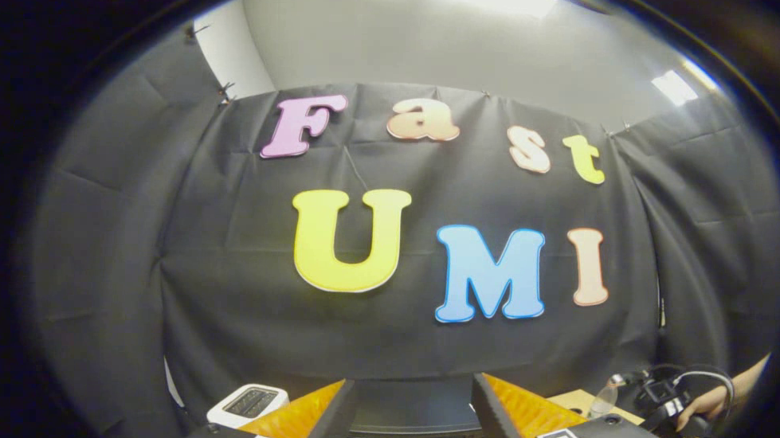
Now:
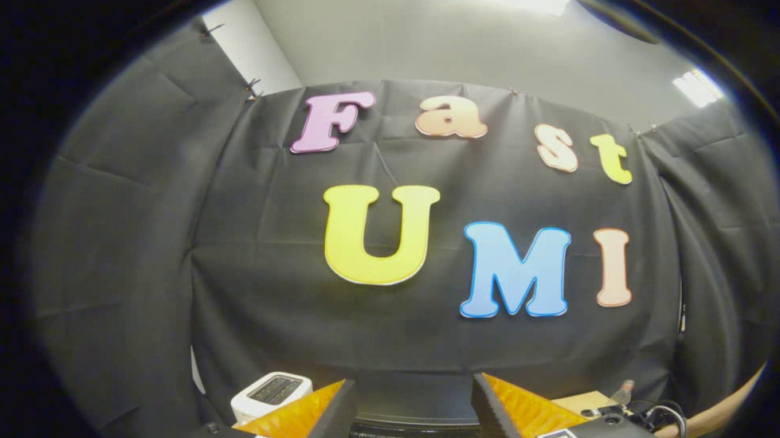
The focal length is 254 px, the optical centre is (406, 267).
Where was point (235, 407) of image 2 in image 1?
[211, 420]
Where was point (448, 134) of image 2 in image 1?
[420, 137]
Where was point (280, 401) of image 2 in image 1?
[258, 413]
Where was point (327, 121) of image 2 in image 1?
[298, 125]
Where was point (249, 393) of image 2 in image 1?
[225, 406]
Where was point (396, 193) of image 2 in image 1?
[366, 197]
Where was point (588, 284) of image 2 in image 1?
[564, 284]
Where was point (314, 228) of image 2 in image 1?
[283, 235]
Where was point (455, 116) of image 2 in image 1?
[427, 119]
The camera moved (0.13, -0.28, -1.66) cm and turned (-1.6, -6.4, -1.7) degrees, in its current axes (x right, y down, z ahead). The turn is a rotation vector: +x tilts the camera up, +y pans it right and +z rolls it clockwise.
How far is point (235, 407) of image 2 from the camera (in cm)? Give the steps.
In image 1: (211, 420)
Lens distortion: too large to triangulate
Depth by eye ≈ 35.0 cm
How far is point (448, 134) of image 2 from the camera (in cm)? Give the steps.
In image 1: (420, 137)
Lens distortion: too large to triangulate
Depth by eye ≈ 75.6 cm
